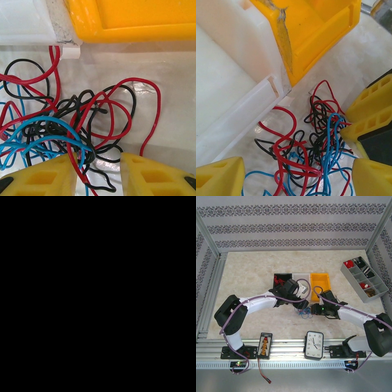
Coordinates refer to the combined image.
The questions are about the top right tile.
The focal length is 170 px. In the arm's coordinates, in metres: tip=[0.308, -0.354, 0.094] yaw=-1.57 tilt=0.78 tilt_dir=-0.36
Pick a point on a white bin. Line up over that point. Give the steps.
White bin: at (214, 77)
Spot straight below the gripper: (275, 160)
Offset right in the image ~ -0.060 m
Offset up in the image ~ 0.074 m
Image right, in the arm's axes = (cos(yaw), sin(yaw)) = (cos(-1.57), sin(-1.57)) = (0.001, -1.000)
Image up, in the arm's axes = (-sin(yaw), cos(yaw)) = (1.000, 0.001)
Move = offset right * image right + offset up * image up = -0.060 * (0.001, -1.000) + 0.074 * (1.000, 0.001) = (0.074, 0.060) m
Target = tip + move = (0.308, -0.354) + (0.074, 0.060) = (0.382, -0.294) m
Length of the move = sqrt(0.074**2 + 0.060**2) = 0.095 m
Lined up before moving (within 0.02 m)? 0.095 >= 0.02, so no
